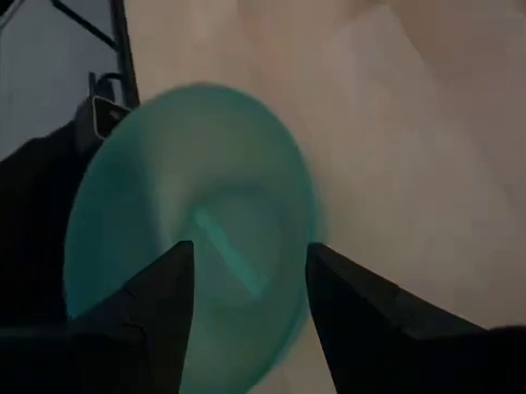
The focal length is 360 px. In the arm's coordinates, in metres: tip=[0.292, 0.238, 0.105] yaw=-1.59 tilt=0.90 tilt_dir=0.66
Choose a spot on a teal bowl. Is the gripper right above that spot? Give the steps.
Teal bowl: pixel (197, 176)
Where the gripper would land: (354, 279)
Error right in the picture ≈ -0.092 m
Error up in the picture ≈ 0.073 m
Picture right, in the arm's axes = (cos(yaw), sin(yaw)) = (cos(-1.59), sin(-1.59)) = (-0.019, -1.000)
Picture up, in the arm's axes = (-sin(yaw), cos(yaw)) = (1.000, -0.019)
Move = error right × picture right + error up × picture up = -0.092 × (-0.019, -1.000) + 0.073 × (1.000, -0.019) = (0.075, 0.091) m
New position = tip + move = (0.292, 0.238) + (0.075, 0.091) = (0.367, 0.329) m
Length of the move = √(0.075² + 0.091²) = 0.118 m
Lined up (within 0.02 m)? 0.118 ≥ 0.02, so no
